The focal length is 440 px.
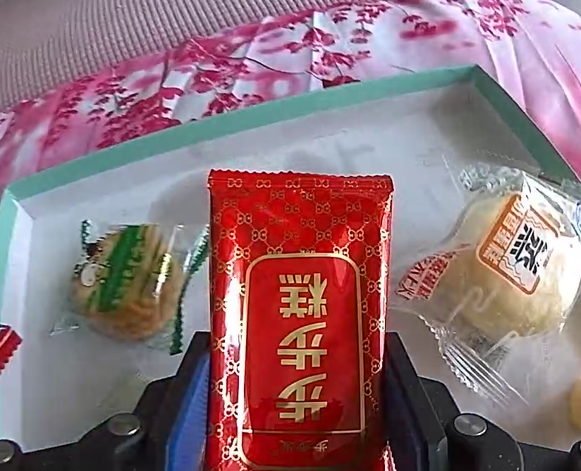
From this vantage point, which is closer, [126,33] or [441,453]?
[441,453]

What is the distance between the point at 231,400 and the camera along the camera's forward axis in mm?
100

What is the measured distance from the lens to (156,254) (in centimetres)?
18.1

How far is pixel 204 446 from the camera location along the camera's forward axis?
95mm

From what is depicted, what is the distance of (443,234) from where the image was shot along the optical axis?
0.200m

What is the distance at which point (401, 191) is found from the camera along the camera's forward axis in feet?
0.715

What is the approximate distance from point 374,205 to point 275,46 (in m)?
0.242

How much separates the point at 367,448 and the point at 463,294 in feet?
0.219

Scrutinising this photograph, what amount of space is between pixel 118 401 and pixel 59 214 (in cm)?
12.3

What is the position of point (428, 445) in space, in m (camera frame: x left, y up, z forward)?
(-0.027, -0.041, 0.074)

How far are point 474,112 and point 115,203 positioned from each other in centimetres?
21.8

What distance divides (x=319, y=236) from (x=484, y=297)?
68 mm

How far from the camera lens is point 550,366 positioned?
15.7 centimetres

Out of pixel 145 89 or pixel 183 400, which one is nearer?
pixel 183 400

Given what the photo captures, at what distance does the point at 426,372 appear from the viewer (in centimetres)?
16.3

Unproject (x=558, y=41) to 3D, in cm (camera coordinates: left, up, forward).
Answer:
(-22.5, 16.2, 28.7)

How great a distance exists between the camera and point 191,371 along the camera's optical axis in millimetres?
97

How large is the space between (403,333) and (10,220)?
21.7 centimetres

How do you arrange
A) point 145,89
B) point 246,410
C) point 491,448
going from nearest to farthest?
point 491,448 < point 246,410 < point 145,89

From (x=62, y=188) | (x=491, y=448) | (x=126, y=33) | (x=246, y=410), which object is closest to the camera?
(x=491, y=448)

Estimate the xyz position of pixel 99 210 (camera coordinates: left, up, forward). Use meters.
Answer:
(0.109, 0.014, 0.231)

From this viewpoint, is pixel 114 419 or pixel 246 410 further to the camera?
pixel 246 410

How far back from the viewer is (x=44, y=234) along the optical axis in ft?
0.740
